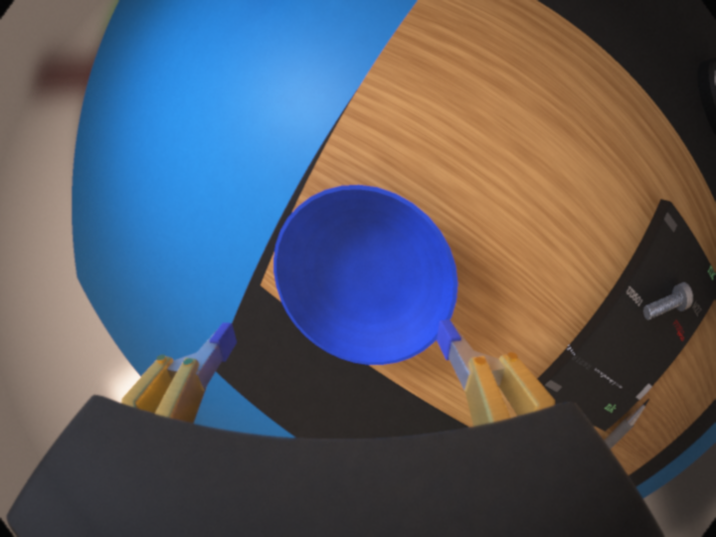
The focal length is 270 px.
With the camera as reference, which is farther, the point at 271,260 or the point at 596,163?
the point at 271,260

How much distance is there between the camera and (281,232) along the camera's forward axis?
0.198 metres

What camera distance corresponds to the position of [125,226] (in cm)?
186.6

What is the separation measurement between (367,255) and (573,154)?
17.8cm

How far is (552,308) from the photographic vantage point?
17.9cm

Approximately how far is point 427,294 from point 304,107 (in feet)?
3.905

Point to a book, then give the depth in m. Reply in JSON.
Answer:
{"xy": [623, 329], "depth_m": 0.146}

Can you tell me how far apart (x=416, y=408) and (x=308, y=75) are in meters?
1.313

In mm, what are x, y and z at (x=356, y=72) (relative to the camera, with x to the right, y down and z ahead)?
(-6, -842, 951)

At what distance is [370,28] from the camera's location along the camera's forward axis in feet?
2.805

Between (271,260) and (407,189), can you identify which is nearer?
(407,189)

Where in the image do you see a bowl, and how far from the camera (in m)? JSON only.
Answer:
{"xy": [365, 274], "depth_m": 0.216}

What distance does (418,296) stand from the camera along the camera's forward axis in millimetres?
205

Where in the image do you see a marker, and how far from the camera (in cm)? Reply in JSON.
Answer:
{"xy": [620, 426], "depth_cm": 17.4}

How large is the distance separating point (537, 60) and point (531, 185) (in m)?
0.097

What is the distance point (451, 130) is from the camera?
164 mm

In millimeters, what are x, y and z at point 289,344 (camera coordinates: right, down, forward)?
(-73, 82, 278)

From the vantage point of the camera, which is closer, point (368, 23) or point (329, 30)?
point (368, 23)

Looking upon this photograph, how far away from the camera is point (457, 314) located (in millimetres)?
207

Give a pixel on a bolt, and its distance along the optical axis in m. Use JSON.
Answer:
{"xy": [659, 305], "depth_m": 0.117}

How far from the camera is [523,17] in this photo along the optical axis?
11.1 centimetres
